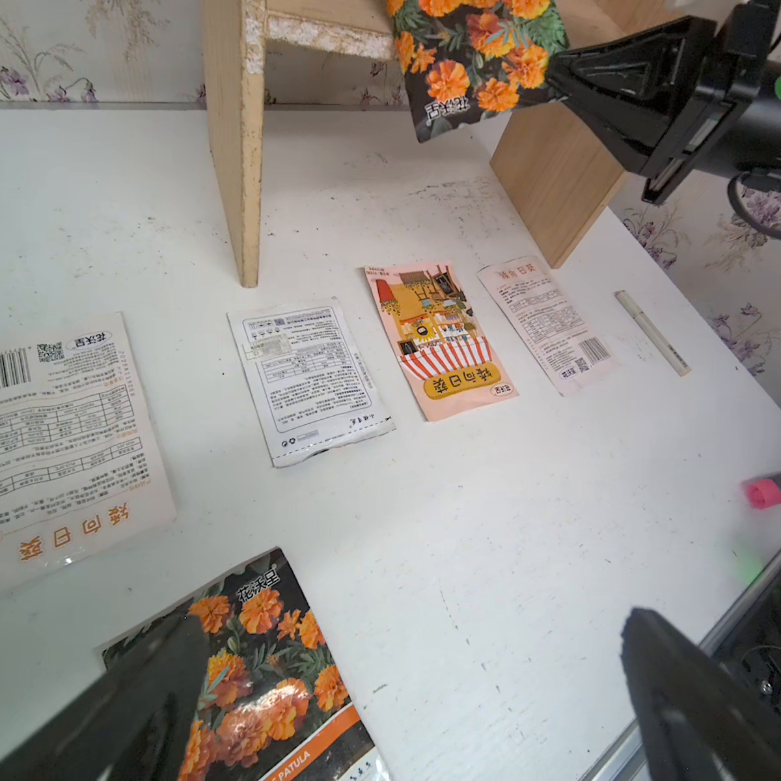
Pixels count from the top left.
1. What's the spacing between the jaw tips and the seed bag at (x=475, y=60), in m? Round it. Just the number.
0.29
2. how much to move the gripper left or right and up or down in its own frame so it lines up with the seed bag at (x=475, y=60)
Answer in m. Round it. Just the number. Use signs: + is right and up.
(0.04, 0.13)
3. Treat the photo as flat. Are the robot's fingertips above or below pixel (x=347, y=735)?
above
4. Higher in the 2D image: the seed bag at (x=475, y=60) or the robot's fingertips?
the seed bag at (x=475, y=60)
